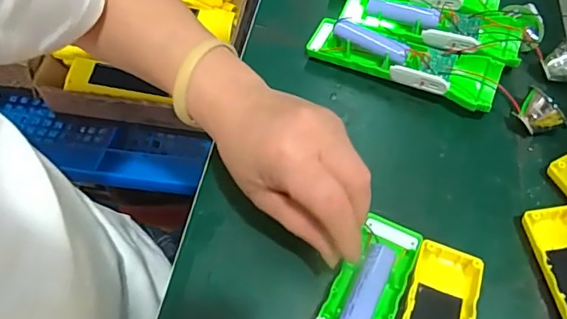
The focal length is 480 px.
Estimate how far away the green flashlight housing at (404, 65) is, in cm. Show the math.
Opposite edges: (314, 30), (497, 90)
True size ≈ 16.4 cm
Size in the image = √((497 - 314)² + (90 - 30)²) = 193 px
Depth = focal length · true size / size in the image = 480 · 16.4 / 193 = 40.8 cm
